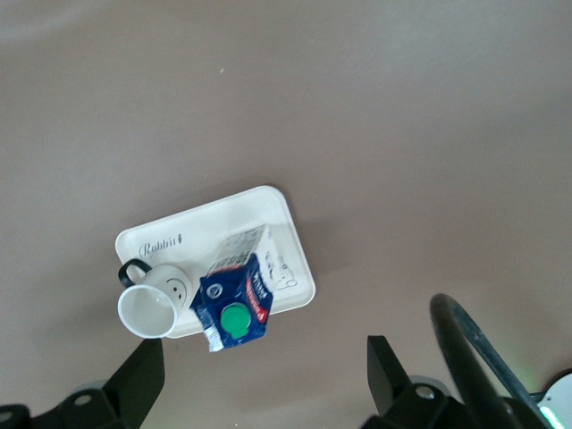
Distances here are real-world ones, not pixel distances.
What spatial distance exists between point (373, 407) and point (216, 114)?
60.9 cm

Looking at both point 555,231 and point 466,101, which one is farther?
point 555,231

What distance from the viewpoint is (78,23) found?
1.645 ft

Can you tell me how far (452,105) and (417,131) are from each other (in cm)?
5.8

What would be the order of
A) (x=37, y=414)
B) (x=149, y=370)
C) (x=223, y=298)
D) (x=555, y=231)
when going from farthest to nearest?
(x=37, y=414), (x=555, y=231), (x=223, y=298), (x=149, y=370)

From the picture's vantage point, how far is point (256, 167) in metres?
0.54

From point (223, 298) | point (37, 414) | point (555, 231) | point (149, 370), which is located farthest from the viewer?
point (37, 414)

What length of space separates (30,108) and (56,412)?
23.93 inches

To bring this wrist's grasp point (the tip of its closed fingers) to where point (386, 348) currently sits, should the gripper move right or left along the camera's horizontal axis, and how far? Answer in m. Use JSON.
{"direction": "right", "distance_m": 0.049}

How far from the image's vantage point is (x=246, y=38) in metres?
0.49

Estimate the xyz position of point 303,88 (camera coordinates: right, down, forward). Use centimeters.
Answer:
(2.2, -18.5, 50.2)

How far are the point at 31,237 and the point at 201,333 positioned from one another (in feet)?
1.16

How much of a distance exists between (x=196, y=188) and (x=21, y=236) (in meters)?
0.35

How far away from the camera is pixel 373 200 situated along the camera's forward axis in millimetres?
543

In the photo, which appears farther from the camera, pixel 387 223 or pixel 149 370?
pixel 387 223

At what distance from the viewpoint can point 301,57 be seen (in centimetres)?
48.9

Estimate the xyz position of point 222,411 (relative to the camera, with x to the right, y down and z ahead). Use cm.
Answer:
(-13.4, 40.2, 70.5)

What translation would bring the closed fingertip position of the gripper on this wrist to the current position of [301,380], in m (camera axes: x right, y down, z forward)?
(0.037, 0.257, 0.499)

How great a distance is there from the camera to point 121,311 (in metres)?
0.53

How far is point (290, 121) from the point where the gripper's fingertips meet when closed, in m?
0.41

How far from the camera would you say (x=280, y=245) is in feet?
1.89

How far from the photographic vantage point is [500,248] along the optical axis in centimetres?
54.8

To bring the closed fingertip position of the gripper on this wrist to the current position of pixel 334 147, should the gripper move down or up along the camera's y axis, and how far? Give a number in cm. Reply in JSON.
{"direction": "up", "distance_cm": 16.3}

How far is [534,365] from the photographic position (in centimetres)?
60.9

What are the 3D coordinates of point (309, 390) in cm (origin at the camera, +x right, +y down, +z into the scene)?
(4.2, 33.8, 66.8)

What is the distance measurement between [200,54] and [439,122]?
360mm
